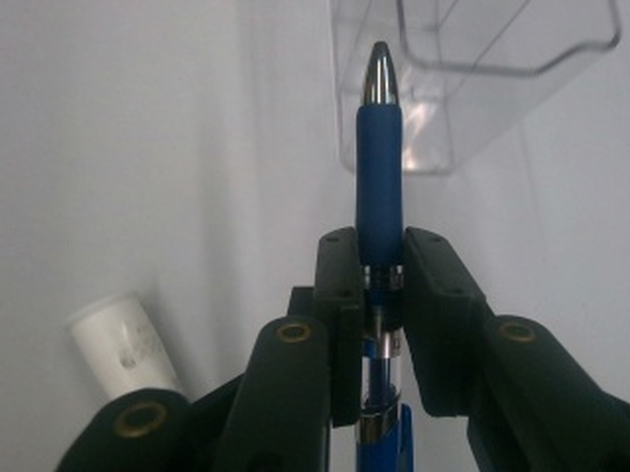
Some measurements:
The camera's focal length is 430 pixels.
Could you estimate how far point [199, 427] is from the camera?
=> 6 centimetres
What's the distance from my viewpoint to point [158, 134]?
=> 19 centimetres
whats closer to the camera point [325, 32] or point [377, 201]
=> point [377, 201]
Point [71, 325] is how far from the camera?
=> 15 centimetres
What is the depth value of point [375, 250]?
=> 9 centimetres
